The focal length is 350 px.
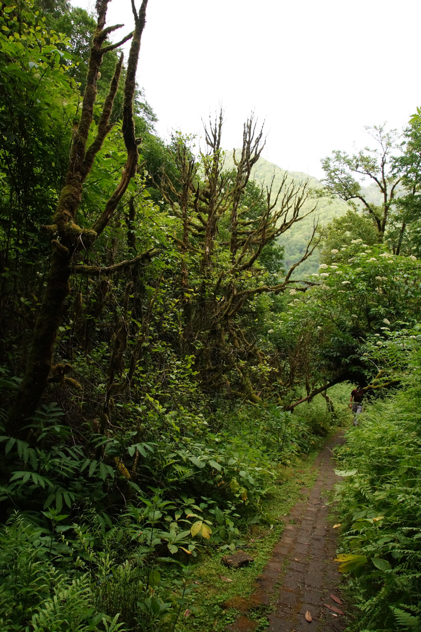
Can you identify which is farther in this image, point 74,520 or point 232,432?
point 232,432

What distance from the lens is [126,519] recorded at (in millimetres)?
3041

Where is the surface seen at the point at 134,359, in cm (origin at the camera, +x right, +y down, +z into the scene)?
(-81, 46, 371)

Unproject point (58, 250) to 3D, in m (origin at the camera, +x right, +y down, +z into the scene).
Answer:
(-1.26, -0.54, 2.91)

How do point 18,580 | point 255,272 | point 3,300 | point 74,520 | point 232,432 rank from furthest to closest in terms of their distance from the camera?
point 255,272 → point 232,432 → point 3,300 → point 74,520 → point 18,580

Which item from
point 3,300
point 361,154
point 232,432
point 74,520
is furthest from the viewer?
point 361,154

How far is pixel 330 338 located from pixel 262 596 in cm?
795

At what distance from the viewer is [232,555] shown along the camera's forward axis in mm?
3469

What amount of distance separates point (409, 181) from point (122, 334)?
693 inches

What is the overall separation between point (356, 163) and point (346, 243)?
4491mm

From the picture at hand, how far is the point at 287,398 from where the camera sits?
416 inches

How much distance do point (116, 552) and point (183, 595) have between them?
27.7 inches

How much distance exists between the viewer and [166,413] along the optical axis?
198 inches

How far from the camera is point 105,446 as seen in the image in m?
3.23

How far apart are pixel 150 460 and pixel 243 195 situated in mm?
13015

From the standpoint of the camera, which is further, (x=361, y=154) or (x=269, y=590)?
(x=361, y=154)

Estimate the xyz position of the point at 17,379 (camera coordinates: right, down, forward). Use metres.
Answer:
(-1.71, 0.56, 3.10)

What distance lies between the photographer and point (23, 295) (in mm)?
3807

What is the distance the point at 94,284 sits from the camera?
180 inches

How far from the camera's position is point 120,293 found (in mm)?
5238

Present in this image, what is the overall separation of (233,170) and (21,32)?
28.0 feet

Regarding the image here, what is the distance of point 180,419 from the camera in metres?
4.64

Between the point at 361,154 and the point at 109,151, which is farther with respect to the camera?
the point at 361,154
